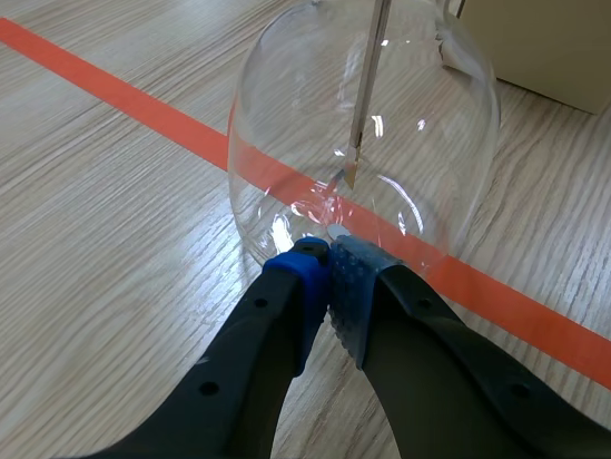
In terms of distance from the camera, by what margin does pixel (169,202) exceed the thin rod @ (372,74)? Use mm. Tell me briefly.
Answer:
About 86 mm.
If you stretched a string from pixel (384,228) straight to the thin rod @ (372,74), how long would it be? Use mm. Tell me briefly.
Answer:
I get 54 mm.
Work out whether pixel (7,312) or pixel (170,414) is the more distant one. Tell me briefly.
Answer:
That would be pixel (7,312).
Quick one: pixel (365,273) or pixel (519,137), which is farther out from the camera? Tell me briefly.
Answer:
pixel (519,137)
